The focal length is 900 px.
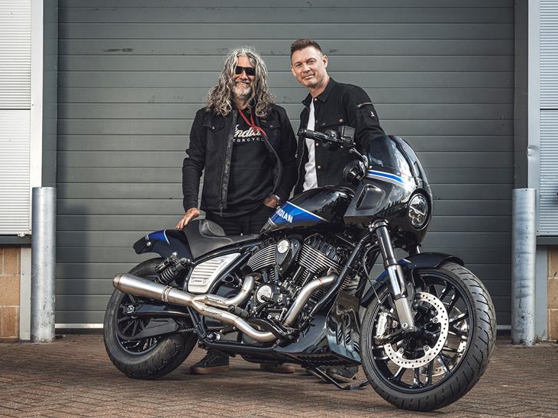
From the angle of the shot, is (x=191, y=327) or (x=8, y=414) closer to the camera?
(x=8, y=414)

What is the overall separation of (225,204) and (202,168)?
404 mm

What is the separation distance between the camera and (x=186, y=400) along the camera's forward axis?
4.85 metres

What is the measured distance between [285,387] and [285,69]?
3.62 metres

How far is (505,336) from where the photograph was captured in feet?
26.0

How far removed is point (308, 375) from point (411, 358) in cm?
153

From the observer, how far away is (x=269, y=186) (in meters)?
6.00

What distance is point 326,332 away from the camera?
4.69 metres

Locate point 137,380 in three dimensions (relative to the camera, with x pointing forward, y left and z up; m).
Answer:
(5.52, 0.87, -1.05)

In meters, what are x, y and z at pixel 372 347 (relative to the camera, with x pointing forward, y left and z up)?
(4.57, -0.48, -0.71)

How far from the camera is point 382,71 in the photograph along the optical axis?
8183 millimetres

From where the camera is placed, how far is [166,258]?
5.54m

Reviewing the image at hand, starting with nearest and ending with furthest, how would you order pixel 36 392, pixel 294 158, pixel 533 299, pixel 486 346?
pixel 486 346, pixel 36 392, pixel 294 158, pixel 533 299

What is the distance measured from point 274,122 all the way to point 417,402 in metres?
2.37

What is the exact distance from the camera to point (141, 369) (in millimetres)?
5461

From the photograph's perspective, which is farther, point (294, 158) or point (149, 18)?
point (149, 18)

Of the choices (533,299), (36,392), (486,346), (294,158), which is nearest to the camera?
(486,346)

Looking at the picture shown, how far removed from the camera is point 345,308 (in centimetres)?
474

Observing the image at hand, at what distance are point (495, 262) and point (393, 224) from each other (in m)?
3.77

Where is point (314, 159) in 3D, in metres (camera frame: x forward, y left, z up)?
(5.66, -0.22, 0.32)

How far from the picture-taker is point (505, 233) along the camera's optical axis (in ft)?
26.4

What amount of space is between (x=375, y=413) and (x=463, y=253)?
3.85 m

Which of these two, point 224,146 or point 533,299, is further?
point 533,299
